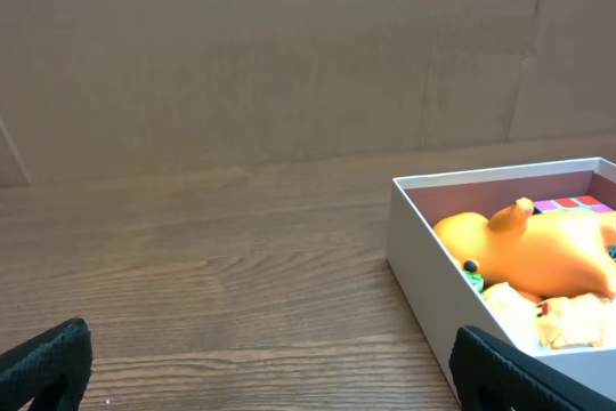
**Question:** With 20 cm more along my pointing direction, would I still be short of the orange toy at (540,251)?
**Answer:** no

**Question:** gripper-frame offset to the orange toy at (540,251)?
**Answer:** 19.2 cm right, 7.3 cm down and 15.3 cm forward

